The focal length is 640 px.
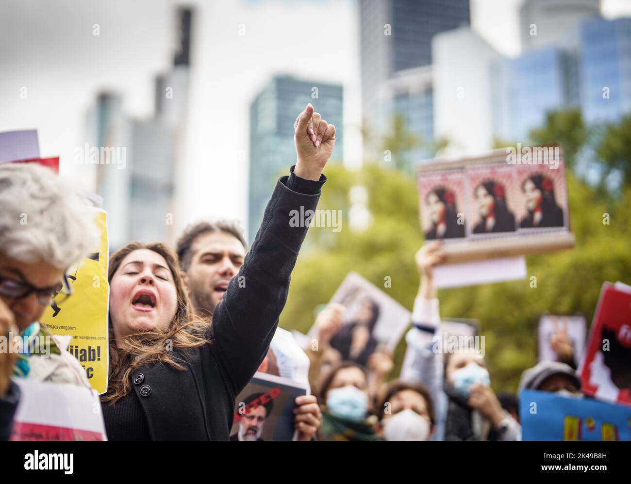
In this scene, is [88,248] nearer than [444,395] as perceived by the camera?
Yes

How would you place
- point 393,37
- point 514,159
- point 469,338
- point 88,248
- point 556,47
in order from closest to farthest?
point 88,248
point 514,159
point 469,338
point 556,47
point 393,37

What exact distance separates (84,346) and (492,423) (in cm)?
266

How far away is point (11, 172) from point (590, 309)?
1167cm

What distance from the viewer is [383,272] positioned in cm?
1395

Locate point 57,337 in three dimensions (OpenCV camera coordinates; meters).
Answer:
(-0.75, 0.28, 1.86)

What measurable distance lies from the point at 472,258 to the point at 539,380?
79 centimetres

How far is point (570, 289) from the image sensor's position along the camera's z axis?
11891mm

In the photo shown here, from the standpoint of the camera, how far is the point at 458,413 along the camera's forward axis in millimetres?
3943

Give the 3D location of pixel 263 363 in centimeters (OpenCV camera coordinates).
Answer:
(-21, 49, 260)

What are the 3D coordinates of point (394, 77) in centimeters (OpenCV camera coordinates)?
(933, -1950, 7619)

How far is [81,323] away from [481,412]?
2.69m

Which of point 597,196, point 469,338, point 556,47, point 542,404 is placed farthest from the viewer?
point 556,47

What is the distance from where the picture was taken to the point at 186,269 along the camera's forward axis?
2689 millimetres

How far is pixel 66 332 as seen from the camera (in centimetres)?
192

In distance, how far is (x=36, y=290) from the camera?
1.50 metres

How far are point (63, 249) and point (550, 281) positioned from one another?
11.8 m

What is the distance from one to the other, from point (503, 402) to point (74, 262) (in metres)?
4.08

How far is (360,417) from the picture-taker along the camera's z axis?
3.54m

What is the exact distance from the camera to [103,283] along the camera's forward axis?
1.97 metres
